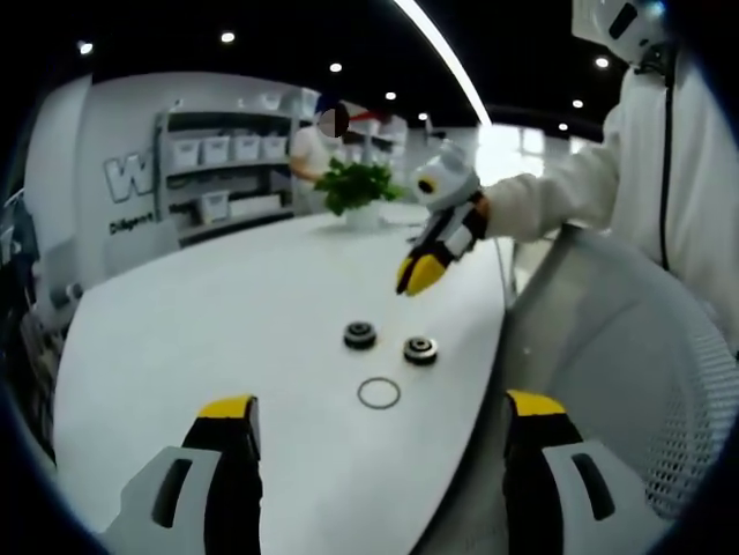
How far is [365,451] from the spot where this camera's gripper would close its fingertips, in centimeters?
10.6

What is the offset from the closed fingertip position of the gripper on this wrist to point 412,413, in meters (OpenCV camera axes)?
(0.032, 0.069, 0.102)

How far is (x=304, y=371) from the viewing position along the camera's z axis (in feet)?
0.880

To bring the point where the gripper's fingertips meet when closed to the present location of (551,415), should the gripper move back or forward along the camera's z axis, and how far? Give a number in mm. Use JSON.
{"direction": "back", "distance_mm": 46}

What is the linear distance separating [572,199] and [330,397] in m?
0.412

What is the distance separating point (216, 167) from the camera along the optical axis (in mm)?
1645

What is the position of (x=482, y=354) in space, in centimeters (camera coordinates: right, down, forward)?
(13.9, 9.3, 29.5)

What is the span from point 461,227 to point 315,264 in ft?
1.440

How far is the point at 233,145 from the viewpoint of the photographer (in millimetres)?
1720

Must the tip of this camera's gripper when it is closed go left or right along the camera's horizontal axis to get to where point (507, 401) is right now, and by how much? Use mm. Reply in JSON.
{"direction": "right", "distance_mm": 58}

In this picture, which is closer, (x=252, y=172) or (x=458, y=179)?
(x=458, y=179)

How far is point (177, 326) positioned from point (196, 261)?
1.496 feet

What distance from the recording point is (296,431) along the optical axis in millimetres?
191

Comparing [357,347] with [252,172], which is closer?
[357,347]

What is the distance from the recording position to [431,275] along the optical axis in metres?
0.269

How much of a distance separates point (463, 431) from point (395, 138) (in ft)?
15.750

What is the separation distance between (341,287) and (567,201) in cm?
43.3

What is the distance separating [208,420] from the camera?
7.0 cm

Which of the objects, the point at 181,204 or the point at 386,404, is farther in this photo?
the point at 181,204

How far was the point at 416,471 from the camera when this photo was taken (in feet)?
0.516

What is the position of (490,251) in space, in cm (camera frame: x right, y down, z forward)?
(37.4, -10.7, 74.6)

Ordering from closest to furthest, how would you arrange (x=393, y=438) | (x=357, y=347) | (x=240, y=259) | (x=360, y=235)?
(x=393, y=438), (x=357, y=347), (x=240, y=259), (x=360, y=235)

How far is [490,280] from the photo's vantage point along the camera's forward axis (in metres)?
0.522

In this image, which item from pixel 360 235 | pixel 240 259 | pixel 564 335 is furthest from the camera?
pixel 360 235

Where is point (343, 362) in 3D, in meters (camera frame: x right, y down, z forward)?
(-0.040, 0.095, 0.286)

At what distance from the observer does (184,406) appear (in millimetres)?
187
